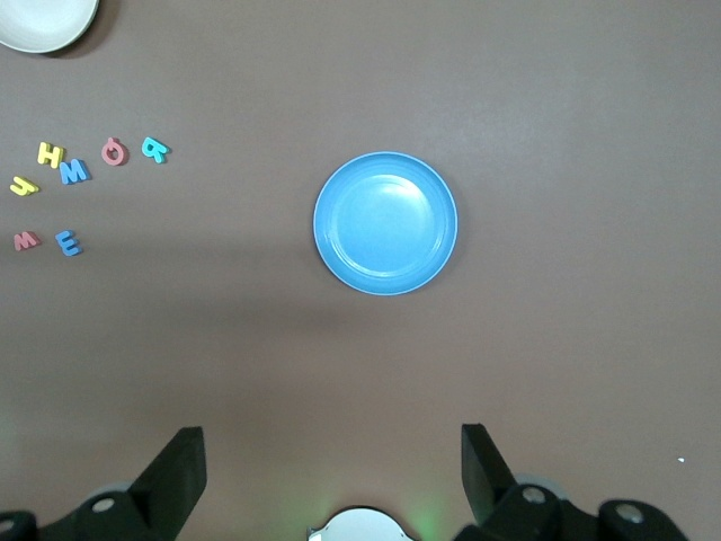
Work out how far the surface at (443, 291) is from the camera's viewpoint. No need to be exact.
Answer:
0.63 meters
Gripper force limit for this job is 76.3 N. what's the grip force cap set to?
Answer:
76.3 N
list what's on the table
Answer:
Two round dishes and a handful of colourful letters, plus a tiny white speck.
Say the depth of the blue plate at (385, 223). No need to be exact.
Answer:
0.61 meters
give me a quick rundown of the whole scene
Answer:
The camera looks down at a plain grey-brown surface with a blue plate near the middle and part of a white dish cut off at the top left. Small letters in yellow, pink, blue and teal are scattered on the left side. Two black gripper fingers show at the bottom, with a white rounded part between them.
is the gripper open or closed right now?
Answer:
open, jaws apart
